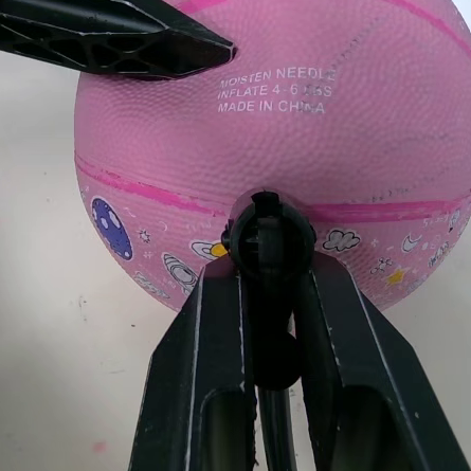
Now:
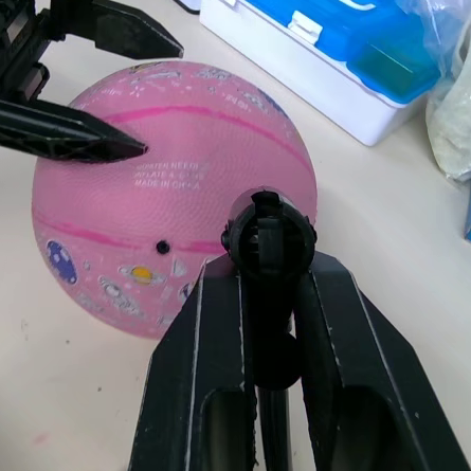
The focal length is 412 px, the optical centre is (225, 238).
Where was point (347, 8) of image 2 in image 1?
out of view
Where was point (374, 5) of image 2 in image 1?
out of view
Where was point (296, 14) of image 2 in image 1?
out of view
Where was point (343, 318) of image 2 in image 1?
on the gripper
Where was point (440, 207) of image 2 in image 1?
out of view
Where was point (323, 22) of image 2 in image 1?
out of view
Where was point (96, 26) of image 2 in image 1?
out of view
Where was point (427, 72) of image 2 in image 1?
out of view
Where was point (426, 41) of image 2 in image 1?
out of view
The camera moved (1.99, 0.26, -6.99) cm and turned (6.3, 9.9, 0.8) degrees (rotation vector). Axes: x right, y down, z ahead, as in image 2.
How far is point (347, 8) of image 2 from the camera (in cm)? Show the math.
Match in image 1: out of view, so can't triangulate
Depth by eye: about 44.4 cm
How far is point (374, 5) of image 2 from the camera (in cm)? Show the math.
Match in image 1: out of view, so can't triangulate
Depth by eye: about 46.4 cm
